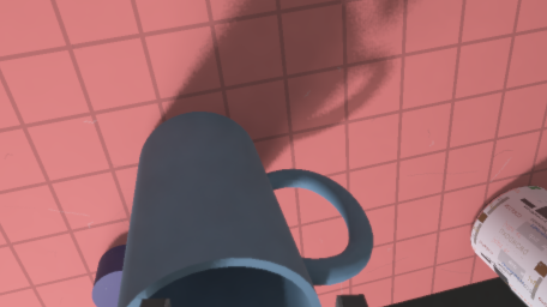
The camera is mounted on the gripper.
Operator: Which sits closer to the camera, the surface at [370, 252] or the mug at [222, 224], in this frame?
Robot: mug at [222, 224]
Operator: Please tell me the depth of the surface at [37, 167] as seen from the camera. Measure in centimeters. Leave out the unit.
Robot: 20.5
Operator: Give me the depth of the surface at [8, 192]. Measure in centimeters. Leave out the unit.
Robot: 20.8
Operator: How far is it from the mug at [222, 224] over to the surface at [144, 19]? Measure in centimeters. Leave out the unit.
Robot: 11.3
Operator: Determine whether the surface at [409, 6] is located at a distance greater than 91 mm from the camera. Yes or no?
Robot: Yes
